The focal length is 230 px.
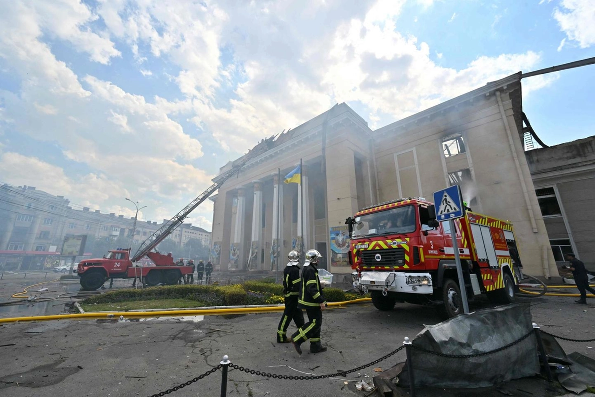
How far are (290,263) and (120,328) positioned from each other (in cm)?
461

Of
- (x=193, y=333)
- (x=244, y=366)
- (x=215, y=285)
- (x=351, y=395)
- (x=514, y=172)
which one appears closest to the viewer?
(x=351, y=395)

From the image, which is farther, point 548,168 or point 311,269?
point 548,168

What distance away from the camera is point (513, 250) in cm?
959

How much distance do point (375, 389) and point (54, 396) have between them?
381 cm

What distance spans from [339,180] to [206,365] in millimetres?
17422

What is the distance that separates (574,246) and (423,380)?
70.0ft

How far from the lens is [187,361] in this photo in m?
3.70

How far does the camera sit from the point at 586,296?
8867 mm

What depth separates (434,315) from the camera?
650cm

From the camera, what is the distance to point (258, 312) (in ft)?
24.2

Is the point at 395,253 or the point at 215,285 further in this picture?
the point at 215,285

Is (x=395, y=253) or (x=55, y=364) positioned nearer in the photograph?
(x=55, y=364)

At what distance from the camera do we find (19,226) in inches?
1873

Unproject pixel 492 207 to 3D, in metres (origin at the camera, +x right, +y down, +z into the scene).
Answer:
(12.68, 0.60, 15.20)

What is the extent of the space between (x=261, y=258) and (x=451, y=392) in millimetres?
26139

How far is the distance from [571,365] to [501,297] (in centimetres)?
592

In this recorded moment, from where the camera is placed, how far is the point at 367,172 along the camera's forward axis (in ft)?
69.3

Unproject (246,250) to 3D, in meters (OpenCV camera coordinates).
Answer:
(-6.53, 6.62, 29.69)

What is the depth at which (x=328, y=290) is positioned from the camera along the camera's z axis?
8961mm

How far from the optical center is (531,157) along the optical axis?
709 inches

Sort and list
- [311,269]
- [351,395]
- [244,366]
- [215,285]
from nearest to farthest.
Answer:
[351,395]
[244,366]
[311,269]
[215,285]

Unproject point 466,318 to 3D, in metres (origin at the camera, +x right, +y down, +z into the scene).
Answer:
(2.09, 1.48, 2.89)
